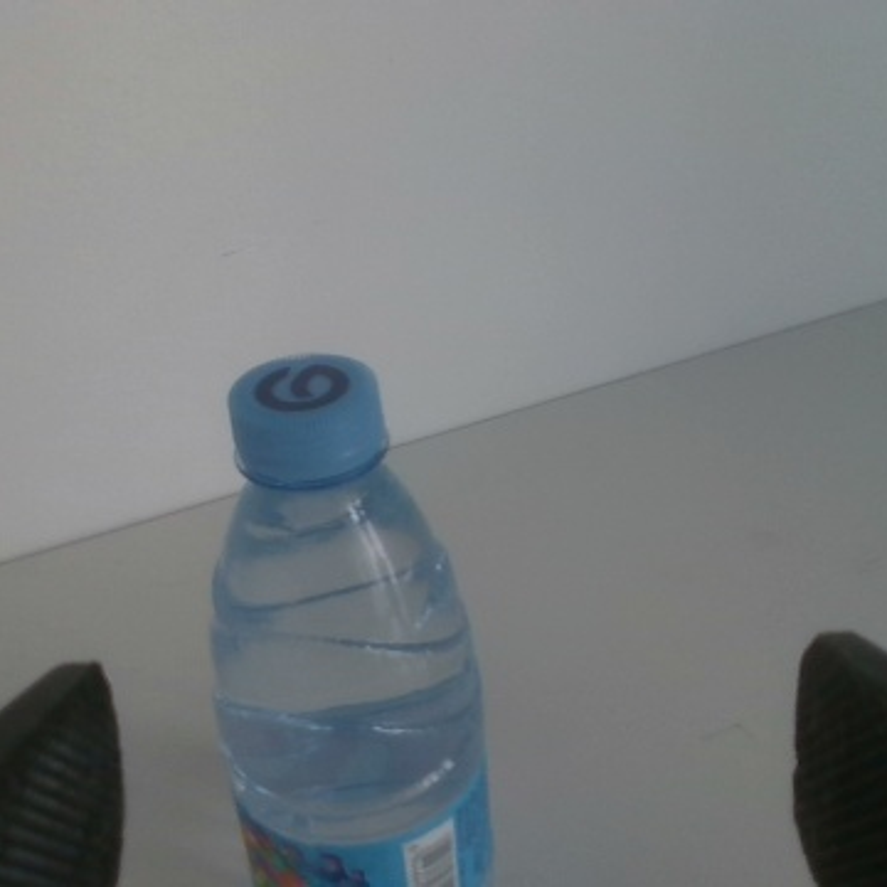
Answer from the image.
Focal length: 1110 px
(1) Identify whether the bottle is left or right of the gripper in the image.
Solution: left
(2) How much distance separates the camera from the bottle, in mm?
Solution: 257
